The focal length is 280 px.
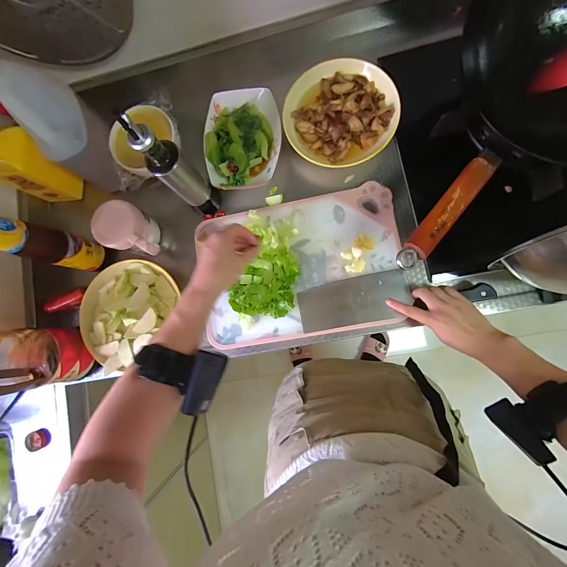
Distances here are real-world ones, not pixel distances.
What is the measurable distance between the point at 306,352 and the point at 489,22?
1083mm

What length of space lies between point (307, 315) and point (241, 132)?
35.1 cm

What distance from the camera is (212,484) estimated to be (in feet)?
3.72

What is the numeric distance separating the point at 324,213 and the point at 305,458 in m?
0.39

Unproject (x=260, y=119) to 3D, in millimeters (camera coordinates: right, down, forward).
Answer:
(-42, -304, 529)

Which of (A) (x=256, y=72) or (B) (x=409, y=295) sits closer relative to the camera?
(B) (x=409, y=295)

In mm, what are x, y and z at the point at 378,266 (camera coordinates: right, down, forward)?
(167, -30, 498)

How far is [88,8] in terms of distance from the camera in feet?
1.41

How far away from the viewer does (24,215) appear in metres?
0.56

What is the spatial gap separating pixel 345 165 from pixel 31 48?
56.2 centimetres

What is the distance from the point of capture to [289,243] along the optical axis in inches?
20.28

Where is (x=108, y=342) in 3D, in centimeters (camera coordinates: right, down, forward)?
(-31.5, 10.7, 51.4)

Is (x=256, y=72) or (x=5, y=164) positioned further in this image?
(x=256, y=72)

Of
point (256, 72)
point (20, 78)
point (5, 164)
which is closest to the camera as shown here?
point (20, 78)

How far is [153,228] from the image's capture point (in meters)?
0.54

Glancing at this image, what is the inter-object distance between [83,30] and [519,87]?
2.259ft

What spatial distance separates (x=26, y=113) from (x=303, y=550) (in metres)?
0.61

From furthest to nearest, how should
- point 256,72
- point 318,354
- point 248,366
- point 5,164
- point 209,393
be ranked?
point 248,366 → point 318,354 → point 256,72 → point 5,164 → point 209,393

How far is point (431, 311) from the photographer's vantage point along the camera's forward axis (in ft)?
1.43

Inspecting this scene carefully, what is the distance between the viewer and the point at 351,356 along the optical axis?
1257mm

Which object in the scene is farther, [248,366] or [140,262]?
[248,366]

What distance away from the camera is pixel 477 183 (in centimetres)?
36.2

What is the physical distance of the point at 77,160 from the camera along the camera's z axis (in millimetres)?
481
